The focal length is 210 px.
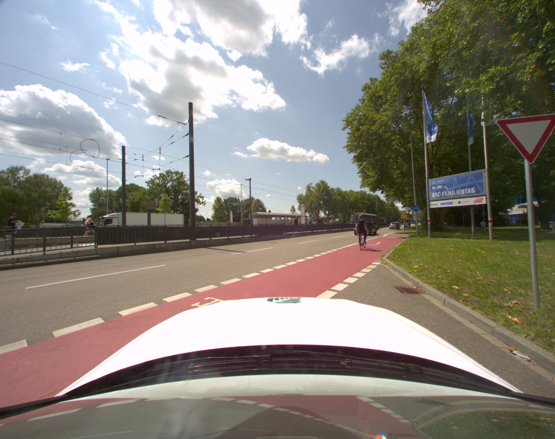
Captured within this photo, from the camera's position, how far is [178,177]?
55.7 meters

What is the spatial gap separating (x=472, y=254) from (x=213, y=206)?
1927 inches

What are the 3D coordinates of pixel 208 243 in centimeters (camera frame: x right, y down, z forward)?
(-463, 157, 1309)

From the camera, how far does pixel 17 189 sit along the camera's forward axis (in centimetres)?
4155

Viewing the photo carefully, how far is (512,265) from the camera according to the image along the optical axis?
17.6 feet

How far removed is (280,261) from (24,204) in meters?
61.3

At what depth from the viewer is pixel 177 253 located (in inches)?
401

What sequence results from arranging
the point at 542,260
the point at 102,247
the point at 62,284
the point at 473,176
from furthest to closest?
1. the point at 473,176
2. the point at 102,247
3. the point at 542,260
4. the point at 62,284

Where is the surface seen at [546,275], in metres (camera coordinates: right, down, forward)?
(5.75, 1.22, 4.50)

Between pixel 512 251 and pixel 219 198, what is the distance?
49.7 metres

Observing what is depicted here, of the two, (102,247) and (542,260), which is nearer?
(542,260)

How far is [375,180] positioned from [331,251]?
2163 cm

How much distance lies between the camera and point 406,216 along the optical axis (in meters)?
34.2

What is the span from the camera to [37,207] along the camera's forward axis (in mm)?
44588

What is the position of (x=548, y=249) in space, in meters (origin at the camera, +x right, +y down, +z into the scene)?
(10.21, 1.19, 7.95)

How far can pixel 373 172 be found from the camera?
88.7 feet

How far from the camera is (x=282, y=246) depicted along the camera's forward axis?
12.3 metres

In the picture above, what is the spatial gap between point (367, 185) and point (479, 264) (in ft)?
75.8

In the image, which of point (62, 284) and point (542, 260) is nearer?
point (62, 284)

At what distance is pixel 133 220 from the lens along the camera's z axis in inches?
1179

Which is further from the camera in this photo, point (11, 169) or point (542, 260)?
point (11, 169)

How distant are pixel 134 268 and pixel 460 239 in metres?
16.8

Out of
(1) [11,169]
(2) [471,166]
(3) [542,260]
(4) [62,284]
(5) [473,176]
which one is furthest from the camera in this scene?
(1) [11,169]
